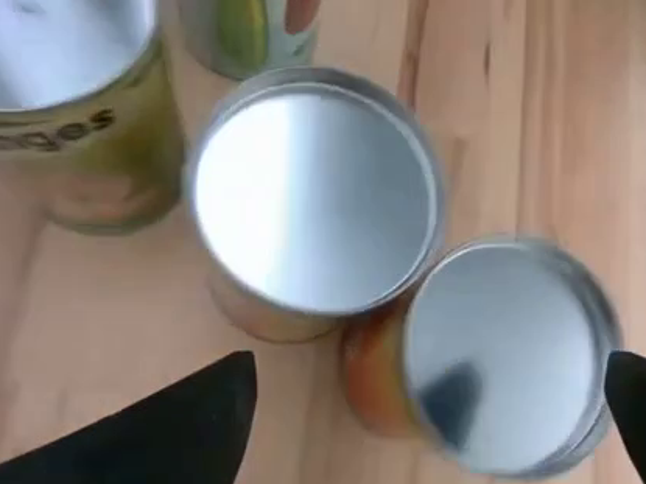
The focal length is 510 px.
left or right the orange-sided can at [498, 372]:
Right.
